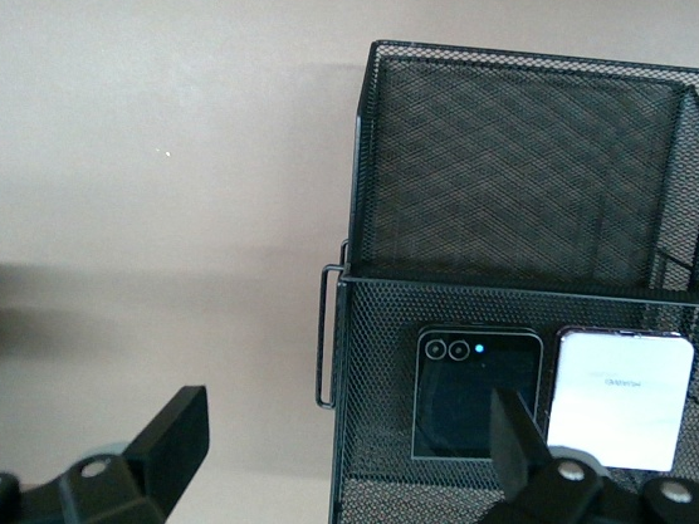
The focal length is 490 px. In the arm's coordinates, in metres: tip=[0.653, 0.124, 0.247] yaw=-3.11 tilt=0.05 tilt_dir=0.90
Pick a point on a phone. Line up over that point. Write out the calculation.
Phone: pixel (622, 380)
Spot straight below the gripper: (371, 297)
Error right in the picture ≈ 0.143 m
Error up in the picture ≈ -0.048 m
Picture right, in the arm's axes = (cos(yaw), sin(yaw)) = (cos(-3.11), sin(-3.11)) = (-1.000, -0.032)
Picture up, in the arm's axes = (-sin(yaw), cos(yaw)) = (0.032, -1.000)
Move = error right × picture right + error up × picture up = 0.143 × (-1.000, -0.032) + (-0.048) × (0.032, -1.000) = (-0.145, 0.043) m
New position = tip + move = (0.653, 0.124) + (-0.145, 0.043) = (0.508, 0.167) m
Distance to move = √((-0.145)² + 0.043²) = 0.151 m
Already lined up (within 0.02 m)? 0.151 ≥ 0.02, so no
